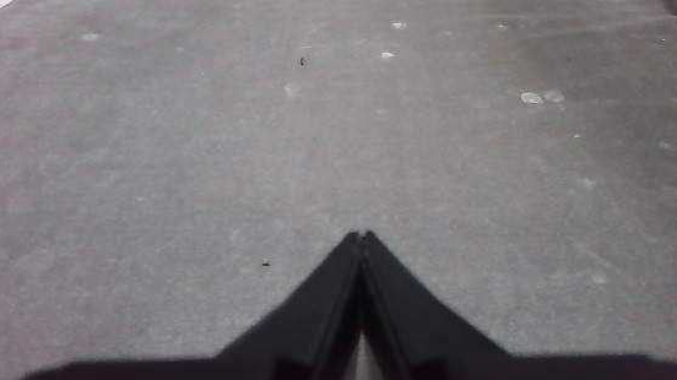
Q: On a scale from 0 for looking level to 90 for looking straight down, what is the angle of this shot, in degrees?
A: 39
